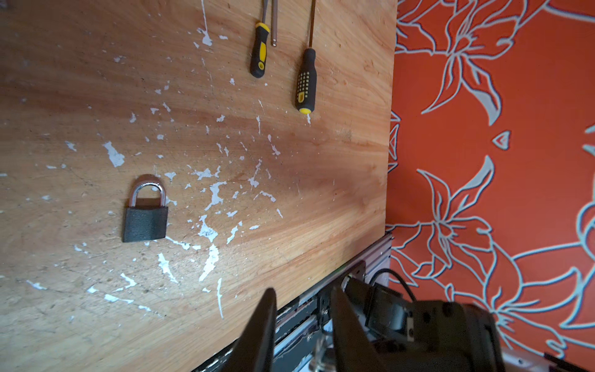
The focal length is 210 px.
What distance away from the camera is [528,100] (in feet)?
1.603

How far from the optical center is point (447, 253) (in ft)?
2.033

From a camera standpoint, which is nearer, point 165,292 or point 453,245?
point 165,292

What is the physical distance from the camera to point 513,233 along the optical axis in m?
0.520

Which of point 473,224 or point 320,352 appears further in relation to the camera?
point 473,224

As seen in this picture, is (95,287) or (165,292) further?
(165,292)

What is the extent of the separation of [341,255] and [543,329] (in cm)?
51.4

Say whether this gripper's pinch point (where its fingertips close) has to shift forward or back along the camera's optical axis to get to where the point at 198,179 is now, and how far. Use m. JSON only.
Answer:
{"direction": "forward", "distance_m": 0.135}

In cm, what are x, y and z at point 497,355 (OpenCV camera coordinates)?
(11.6, 9.9, 12.4)

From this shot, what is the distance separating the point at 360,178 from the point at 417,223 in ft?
1.005

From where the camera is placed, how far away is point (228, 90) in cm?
24.6

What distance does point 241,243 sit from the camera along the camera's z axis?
276mm

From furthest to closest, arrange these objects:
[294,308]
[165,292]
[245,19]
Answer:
1. [294,308]
2. [245,19]
3. [165,292]

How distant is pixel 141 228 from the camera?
18.5cm

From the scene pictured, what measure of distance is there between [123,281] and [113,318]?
0.030 metres

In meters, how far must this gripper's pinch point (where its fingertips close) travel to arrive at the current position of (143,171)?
0.185

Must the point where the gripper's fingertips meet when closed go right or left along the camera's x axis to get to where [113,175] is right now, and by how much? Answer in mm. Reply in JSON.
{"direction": "left", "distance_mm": 160}

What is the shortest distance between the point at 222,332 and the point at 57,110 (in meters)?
0.267

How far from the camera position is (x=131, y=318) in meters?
0.195

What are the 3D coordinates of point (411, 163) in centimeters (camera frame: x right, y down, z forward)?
(34.9, -4.5, 67.1)

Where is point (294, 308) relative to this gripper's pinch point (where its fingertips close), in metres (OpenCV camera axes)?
(-0.013, 0.165, 0.278)

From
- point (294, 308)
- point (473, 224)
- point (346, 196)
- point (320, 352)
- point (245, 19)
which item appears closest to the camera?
point (320, 352)

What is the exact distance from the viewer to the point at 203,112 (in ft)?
0.746

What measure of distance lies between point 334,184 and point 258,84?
9.17 inches

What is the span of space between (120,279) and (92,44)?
0.603 feet

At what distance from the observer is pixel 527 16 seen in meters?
0.482

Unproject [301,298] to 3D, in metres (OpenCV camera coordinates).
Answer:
(-0.002, 0.206, 0.384)
